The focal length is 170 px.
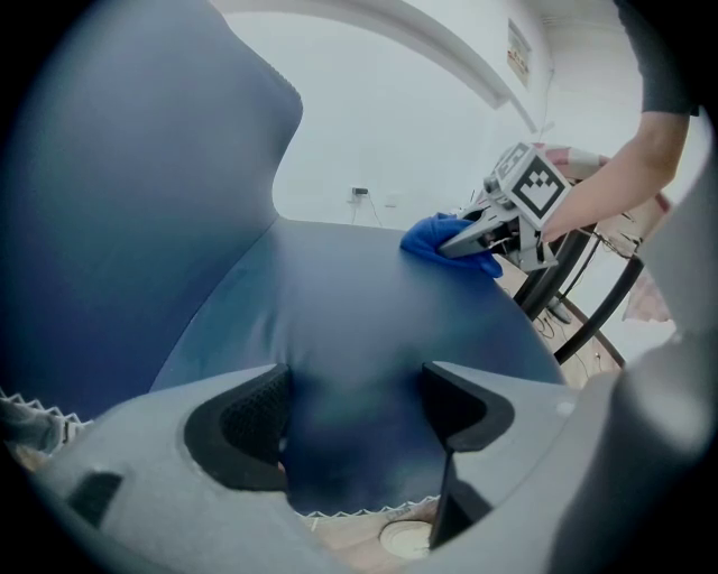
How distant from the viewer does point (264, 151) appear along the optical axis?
0.195m

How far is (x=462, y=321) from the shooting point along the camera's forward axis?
0.512 feet

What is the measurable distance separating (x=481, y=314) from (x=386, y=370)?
135 millimetres

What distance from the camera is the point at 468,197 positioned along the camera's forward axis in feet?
3.734

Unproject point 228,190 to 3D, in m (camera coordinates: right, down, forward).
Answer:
(-0.146, -0.105, 0.147)

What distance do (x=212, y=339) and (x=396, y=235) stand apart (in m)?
0.313

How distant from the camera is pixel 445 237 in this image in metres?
0.227

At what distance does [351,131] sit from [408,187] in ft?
1.579

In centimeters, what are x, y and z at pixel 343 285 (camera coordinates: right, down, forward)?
(-1.6, 0.2, 17.8)

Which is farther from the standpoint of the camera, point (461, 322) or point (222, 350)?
point (461, 322)

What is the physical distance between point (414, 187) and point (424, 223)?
3.095 feet

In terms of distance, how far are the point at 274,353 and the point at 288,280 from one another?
8.3 centimetres

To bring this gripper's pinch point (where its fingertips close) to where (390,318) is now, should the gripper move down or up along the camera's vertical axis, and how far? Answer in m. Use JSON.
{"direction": "up", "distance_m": 0.021}

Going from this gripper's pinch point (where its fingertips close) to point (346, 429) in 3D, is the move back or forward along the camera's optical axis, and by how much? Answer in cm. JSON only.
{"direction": "back", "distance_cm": 3.1}

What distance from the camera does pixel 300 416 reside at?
8.0 centimetres

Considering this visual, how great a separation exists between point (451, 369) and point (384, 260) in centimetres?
17.8

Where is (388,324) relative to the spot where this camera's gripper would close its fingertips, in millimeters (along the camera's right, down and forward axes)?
(18, -17, 34)

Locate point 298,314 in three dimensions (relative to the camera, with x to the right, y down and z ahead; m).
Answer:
(-0.051, 0.027, 0.139)

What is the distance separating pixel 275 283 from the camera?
16.6cm

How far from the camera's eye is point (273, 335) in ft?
0.392

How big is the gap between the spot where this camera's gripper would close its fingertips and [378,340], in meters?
0.023

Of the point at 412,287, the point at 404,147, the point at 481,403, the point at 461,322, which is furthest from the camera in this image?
the point at 404,147

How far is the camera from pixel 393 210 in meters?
1.033

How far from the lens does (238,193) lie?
6.63 inches

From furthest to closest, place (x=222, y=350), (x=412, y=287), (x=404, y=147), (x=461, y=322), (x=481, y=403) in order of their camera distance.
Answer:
1. (x=404, y=147)
2. (x=412, y=287)
3. (x=461, y=322)
4. (x=222, y=350)
5. (x=481, y=403)

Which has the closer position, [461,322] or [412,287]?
[461,322]

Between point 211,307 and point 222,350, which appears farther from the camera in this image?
point 211,307
